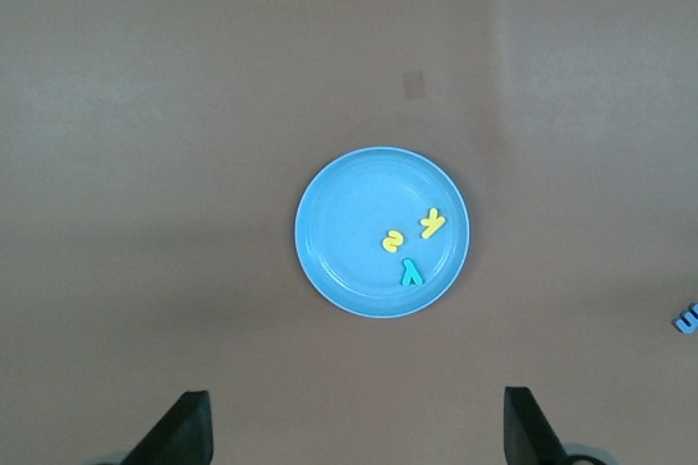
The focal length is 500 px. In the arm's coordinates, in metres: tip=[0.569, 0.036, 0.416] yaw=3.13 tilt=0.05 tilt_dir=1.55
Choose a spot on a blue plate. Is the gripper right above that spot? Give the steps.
Blue plate: at (377, 192)
Going straight down, the gripper lands at: (383, 214)
Gap right in the image ≈ -0.005 m
Gap up in the image ≈ 0.026 m
Image right, in the arm's axes = (cos(yaw), sin(yaw)) = (cos(3.13), sin(3.13)) = (-1.000, 0.012)
Image up, in the arm's axes = (-sin(yaw), cos(yaw)) = (-0.012, -1.000)
Move = gap right * image right + gap up * image up = -0.005 * (-1.000, 0.012) + 0.026 * (-0.012, -1.000) = (0.005, -0.026) m
Goal = tip + move = (0.569, 0.036) + (0.005, -0.026) = (0.574, 0.010) m
Length of the move = sqrt(0.005^2 + (-0.026)^2) = 0.026 m
Lined up (within 0.02 m)? 0.026 >= 0.02, so no
